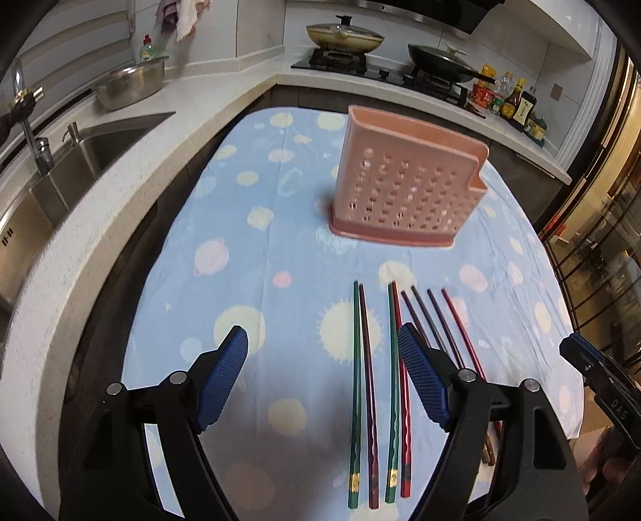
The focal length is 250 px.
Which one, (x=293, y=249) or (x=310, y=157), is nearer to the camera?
(x=293, y=249)

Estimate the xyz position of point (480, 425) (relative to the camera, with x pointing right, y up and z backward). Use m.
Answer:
(0.045, -0.047, -0.047)

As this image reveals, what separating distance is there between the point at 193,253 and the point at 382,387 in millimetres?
250

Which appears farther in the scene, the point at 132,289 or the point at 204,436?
the point at 132,289

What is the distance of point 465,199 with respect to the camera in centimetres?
25.3

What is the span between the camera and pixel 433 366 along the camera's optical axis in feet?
0.259

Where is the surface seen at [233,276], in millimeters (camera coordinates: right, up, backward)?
(-94, -17, -252)

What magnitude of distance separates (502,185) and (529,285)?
1.047ft

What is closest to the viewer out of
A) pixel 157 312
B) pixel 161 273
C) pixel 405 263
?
pixel 157 312

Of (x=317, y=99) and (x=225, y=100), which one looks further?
(x=317, y=99)

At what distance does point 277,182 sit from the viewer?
34.8cm

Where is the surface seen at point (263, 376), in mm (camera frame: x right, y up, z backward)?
(-51, -104, -199)

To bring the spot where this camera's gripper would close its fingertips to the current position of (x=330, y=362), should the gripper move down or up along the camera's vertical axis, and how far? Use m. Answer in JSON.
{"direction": "down", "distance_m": 0.060}

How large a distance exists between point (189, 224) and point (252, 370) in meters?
0.199

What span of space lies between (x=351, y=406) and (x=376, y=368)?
45 millimetres

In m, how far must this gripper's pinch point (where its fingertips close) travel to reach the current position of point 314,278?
0.135

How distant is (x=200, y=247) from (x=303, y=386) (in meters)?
0.193

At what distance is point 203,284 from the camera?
241 mm

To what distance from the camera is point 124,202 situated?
218mm

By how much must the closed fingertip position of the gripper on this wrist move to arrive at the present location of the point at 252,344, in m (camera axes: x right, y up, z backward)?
(-0.064, -0.044, -0.084)

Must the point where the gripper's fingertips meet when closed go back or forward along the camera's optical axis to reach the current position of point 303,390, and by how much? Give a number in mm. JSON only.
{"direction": "forward", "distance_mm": 66}

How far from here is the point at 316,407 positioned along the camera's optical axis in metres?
0.188

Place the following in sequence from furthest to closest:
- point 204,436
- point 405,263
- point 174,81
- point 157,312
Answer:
1. point 174,81
2. point 405,263
3. point 157,312
4. point 204,436

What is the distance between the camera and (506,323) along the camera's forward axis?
0.258 metres

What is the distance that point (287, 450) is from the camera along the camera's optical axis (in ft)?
0.532

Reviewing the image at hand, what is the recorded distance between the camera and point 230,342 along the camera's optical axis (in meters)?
0.096

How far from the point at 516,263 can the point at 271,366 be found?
410mm
